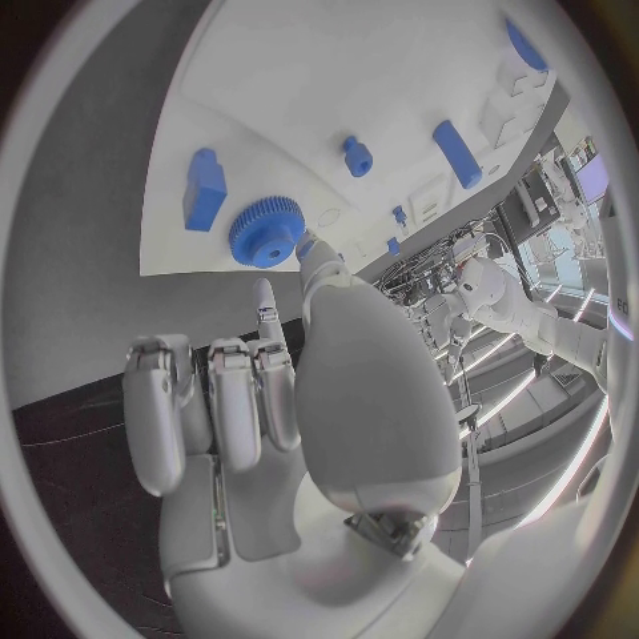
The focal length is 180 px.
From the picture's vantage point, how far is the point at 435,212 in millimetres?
230

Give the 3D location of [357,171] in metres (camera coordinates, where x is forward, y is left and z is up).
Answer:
(0.077, -0.022, 0.060)

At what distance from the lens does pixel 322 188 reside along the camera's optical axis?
0.397 ft

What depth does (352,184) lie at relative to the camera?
4.36 inches

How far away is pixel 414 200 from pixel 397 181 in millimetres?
51

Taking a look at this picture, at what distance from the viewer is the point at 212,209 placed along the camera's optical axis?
6.4cm

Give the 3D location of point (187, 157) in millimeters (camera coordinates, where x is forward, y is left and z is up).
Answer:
(57, 59, 60)

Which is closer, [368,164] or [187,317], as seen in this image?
[368,164]

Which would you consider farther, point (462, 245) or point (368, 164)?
point (462, 245)

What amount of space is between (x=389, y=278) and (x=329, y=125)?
2.328 feet

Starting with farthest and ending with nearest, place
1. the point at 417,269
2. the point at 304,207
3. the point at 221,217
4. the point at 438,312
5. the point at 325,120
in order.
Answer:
the point at 417,269
the point at 438,312
the point at 304,207
the point at 221,217
the point at 325,120

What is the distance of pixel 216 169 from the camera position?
60mm

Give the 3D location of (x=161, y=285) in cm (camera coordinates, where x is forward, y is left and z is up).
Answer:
(12.8, 13.9, 2.5)

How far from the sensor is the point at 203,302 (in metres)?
0.199

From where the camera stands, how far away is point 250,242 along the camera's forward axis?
121mm

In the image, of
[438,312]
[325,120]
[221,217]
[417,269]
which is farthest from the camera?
[417,269]

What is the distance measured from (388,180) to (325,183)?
65 millimetres

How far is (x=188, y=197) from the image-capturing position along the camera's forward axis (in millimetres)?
62

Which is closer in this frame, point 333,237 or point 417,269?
point 333,237

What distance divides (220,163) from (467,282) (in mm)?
409

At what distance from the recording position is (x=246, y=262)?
5.55 inches

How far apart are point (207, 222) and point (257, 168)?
40 mm

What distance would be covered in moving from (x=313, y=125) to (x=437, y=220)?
371mm
